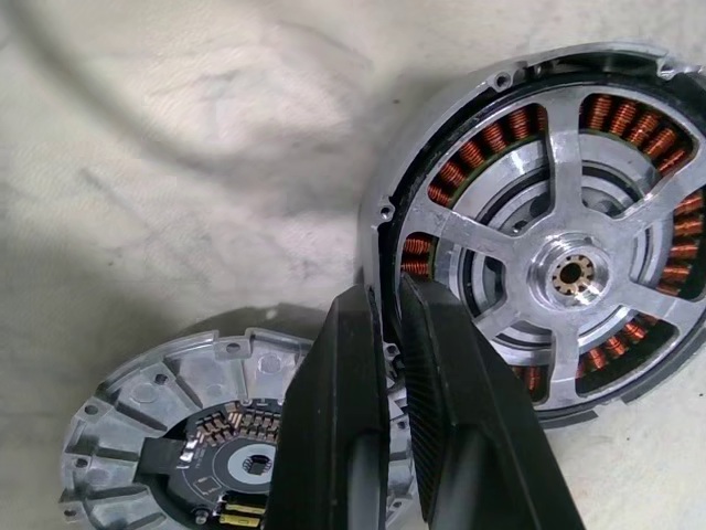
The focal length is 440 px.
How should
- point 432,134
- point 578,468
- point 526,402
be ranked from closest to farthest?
point 526,402
point 432,134
point 578,468

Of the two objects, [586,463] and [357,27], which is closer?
[357,27]

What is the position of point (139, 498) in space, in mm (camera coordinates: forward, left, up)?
(117, 56, -63)

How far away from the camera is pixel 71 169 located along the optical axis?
0.101 metres

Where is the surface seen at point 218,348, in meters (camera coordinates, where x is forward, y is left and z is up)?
(0.111, 0.032, -0.021)

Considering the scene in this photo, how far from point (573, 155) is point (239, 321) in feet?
0.307

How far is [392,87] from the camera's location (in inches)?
4.48

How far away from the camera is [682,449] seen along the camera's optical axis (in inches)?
7.70

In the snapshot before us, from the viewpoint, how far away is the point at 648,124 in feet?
0.341

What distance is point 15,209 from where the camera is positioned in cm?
10.1

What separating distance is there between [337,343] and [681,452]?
21.0 cm

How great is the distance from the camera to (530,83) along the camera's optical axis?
0.096m

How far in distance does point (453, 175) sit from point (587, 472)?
153 mm

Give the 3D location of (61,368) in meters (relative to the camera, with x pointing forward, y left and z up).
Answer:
(0.111, 0.073, -0.026)

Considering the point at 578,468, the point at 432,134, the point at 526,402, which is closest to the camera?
the point at 526,402

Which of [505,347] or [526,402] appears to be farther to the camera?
[505,347]

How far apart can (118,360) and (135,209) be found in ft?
0.135

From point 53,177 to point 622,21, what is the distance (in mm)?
158

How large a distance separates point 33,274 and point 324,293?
73 millimetres

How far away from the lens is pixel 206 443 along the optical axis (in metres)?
0.119

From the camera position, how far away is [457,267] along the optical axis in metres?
0.112

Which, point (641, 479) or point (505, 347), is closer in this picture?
point (505, 347)

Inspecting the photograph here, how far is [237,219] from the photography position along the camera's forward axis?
112 mm
